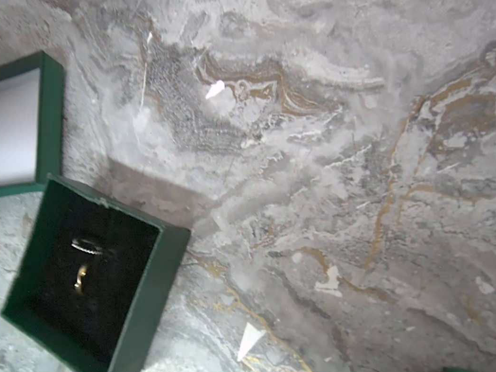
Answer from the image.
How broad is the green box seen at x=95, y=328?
85 mm
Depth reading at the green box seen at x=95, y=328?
177 mm
